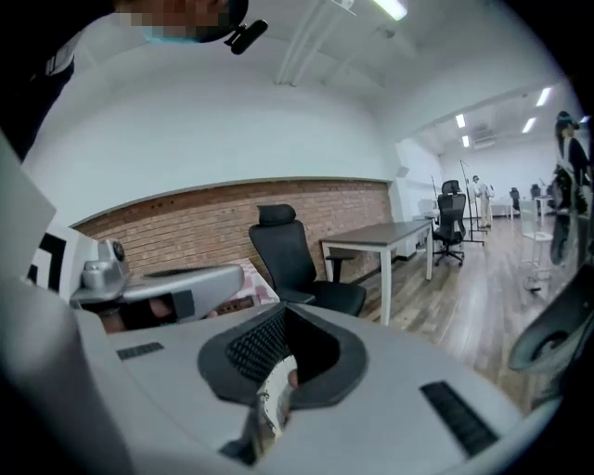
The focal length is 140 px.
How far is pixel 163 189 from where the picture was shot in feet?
2.739

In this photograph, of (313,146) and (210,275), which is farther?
(313,146)

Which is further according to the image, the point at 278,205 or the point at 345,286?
the point at 278,205

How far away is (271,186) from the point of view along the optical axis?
1305mm

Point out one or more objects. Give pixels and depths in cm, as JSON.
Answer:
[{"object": "office chair", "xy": [289, 254], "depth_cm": 104.0}]

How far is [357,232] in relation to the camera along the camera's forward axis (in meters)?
1.458

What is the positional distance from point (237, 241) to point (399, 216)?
2.469 metres

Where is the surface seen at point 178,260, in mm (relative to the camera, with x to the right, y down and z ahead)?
(-937, 191, 993)

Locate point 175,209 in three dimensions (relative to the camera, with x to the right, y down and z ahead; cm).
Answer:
(-96.4, -24.0, 98.2)

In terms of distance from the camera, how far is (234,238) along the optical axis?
3.864ft

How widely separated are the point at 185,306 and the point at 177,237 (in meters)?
1.262

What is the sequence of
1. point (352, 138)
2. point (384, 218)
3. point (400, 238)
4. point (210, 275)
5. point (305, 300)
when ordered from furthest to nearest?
point (384, 218), point (352, 138), point (400, 238), point (305, 300), point (210, 275)

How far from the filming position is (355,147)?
160.3cm

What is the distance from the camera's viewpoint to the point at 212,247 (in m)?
1.105

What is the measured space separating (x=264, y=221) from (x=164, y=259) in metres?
0.930

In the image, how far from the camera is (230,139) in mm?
1023

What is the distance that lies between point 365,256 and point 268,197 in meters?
1.480

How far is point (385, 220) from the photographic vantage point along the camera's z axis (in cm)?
202.1
